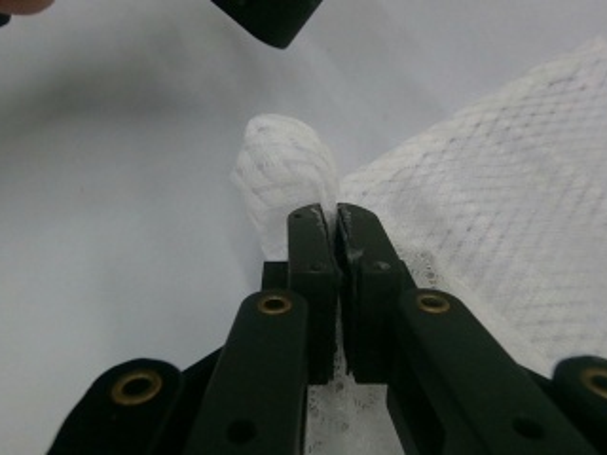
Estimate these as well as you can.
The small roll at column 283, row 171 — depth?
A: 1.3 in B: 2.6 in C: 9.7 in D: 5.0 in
D
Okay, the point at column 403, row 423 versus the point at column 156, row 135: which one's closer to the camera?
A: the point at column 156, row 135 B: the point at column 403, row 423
B
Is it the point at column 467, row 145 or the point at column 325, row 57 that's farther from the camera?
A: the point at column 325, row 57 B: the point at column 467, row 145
A
